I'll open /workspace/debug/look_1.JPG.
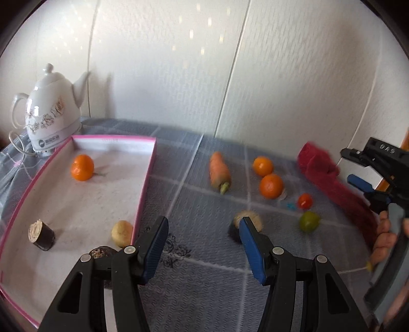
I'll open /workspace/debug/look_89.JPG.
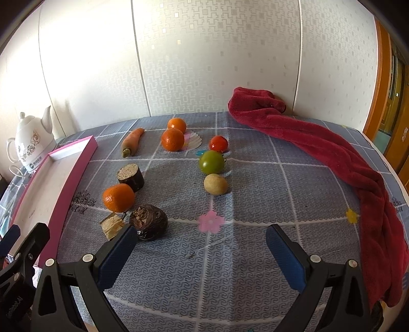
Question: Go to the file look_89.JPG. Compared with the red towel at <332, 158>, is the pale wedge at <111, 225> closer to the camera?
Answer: yes

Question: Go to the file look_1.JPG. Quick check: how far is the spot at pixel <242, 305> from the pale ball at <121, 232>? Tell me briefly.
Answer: Roughly 0.141 m.

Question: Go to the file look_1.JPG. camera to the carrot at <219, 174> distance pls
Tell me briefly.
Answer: Approximately 0.224 m.

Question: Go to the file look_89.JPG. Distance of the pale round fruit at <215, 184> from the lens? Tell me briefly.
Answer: It's about 0.181 m away.

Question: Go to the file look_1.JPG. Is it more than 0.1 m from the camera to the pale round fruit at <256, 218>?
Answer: yes

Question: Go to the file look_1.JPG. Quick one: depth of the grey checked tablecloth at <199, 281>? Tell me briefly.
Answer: It's about 0.133 m away.

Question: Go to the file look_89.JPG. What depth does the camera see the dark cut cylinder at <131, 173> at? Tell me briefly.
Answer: I'd say 0.193 m.

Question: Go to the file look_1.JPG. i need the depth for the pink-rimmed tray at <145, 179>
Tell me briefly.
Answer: Around 0.184 m.

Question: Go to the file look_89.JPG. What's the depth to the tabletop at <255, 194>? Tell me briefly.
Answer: It's roughly 0.191 m from the lens.

